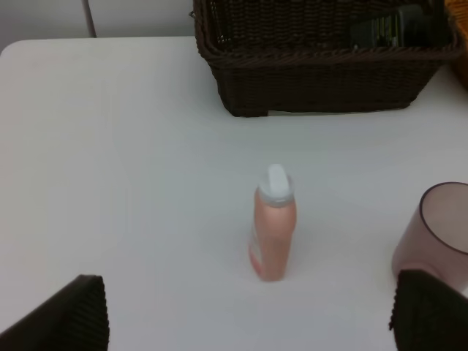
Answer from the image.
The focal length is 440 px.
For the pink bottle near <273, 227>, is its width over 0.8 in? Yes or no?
Yes.
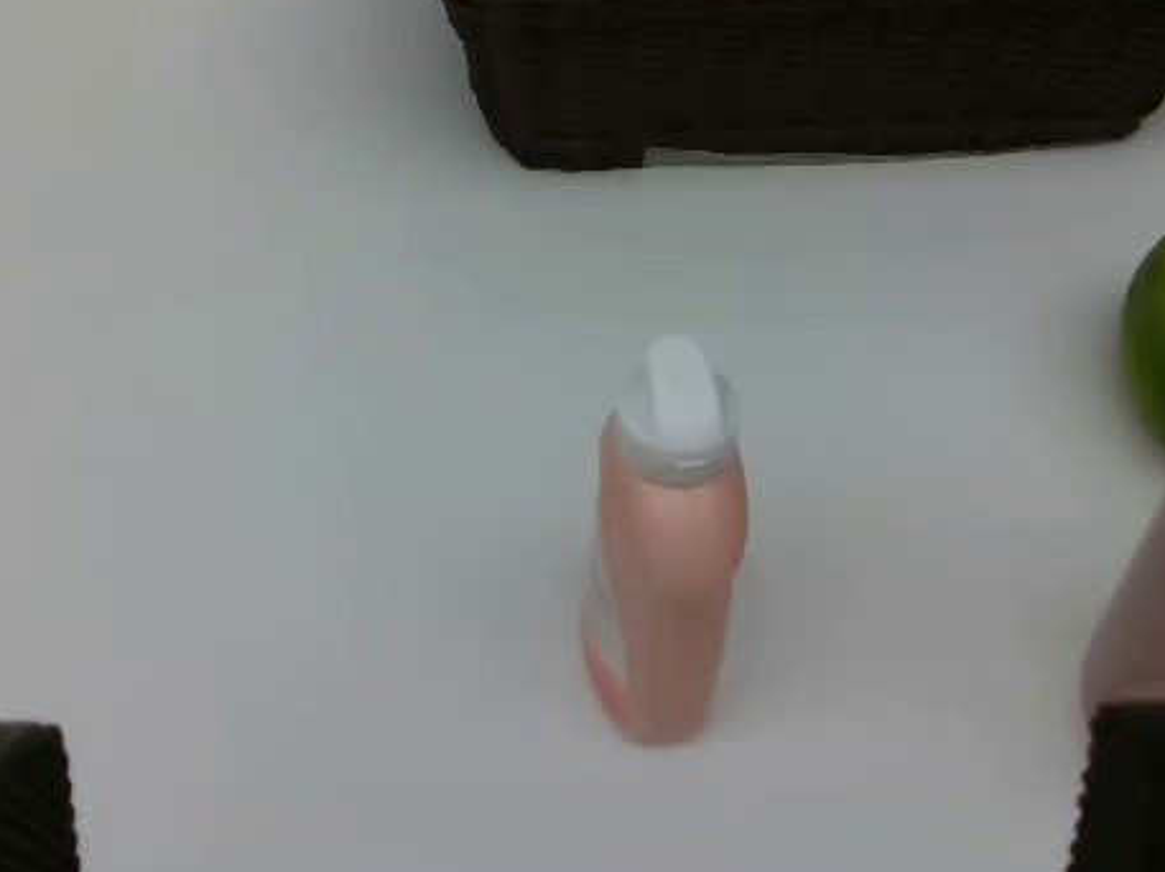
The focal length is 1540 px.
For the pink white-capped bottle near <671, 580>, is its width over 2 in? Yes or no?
No.
